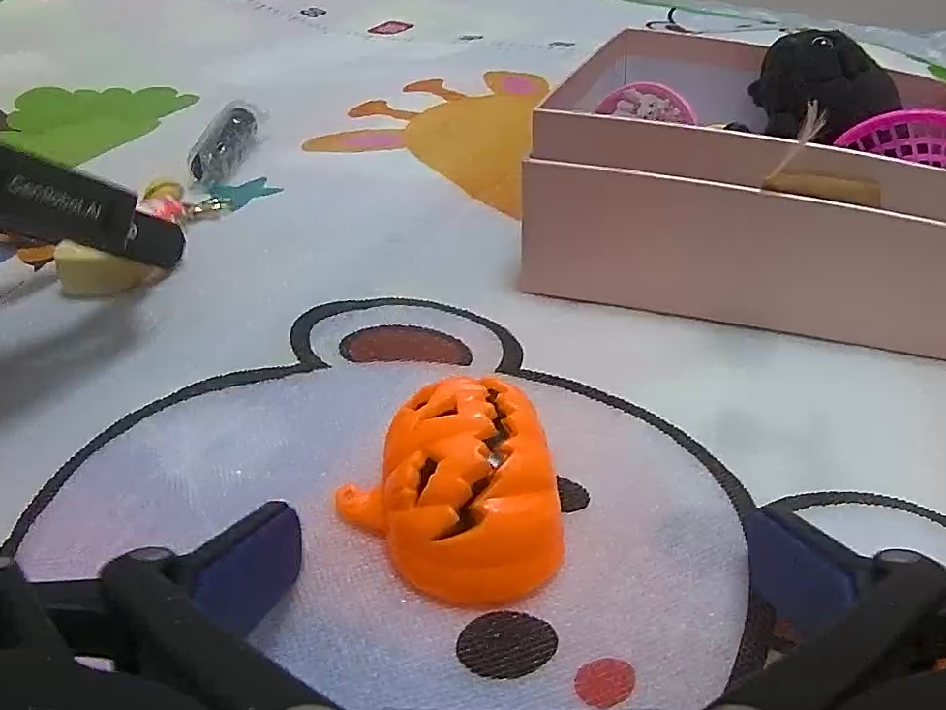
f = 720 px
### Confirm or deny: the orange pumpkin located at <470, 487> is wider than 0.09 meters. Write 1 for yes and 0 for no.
0

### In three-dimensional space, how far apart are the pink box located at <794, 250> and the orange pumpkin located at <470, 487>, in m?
approx 0.139 meters

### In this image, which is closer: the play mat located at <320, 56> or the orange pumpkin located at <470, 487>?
The orange pumpkin is closer to the camera.

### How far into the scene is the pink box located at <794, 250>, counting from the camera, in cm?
22.1 centimeters.

